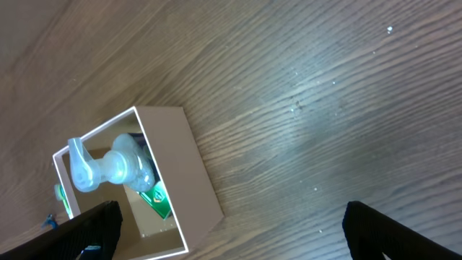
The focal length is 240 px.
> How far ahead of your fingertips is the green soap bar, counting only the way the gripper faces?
8.8 inches.
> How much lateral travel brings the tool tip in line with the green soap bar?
Left by 4.8 inches.
